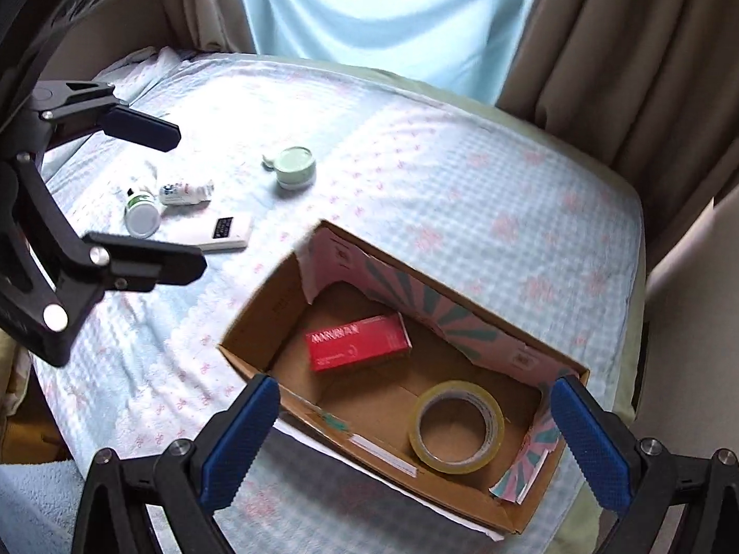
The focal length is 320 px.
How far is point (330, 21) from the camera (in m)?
0.786
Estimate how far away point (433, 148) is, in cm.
53.6
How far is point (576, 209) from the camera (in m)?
0.497
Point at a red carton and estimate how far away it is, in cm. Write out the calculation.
Position in the image: (357, 343)
Edge pixels: (309, 354), (406, 331)
Span in the image = sqrt((406 - 309)**2 + (354 - 331)**2) = 100 px
Actual span ~ 10.4 cm
Distance = focal length * actual span / span in the image = 320 * 10.4 / 100 = 33.3 cm
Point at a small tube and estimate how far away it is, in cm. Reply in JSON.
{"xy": [185, 193], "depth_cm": 41.8}
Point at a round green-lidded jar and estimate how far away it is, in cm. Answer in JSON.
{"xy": [293, 167], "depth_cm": 44.7}
